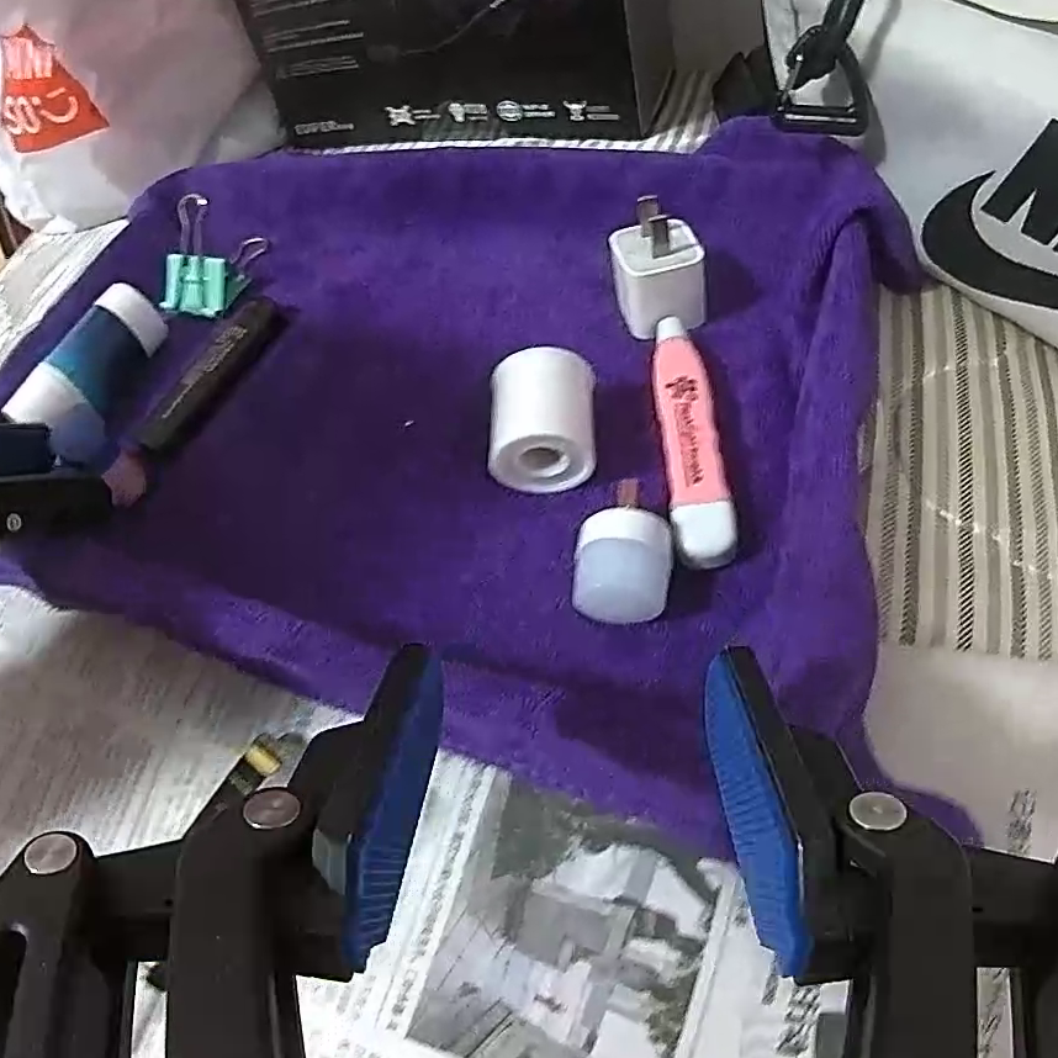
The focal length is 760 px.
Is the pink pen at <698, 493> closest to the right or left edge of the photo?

right

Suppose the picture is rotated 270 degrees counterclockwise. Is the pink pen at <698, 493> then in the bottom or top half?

bottom

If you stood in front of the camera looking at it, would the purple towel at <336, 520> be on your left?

no

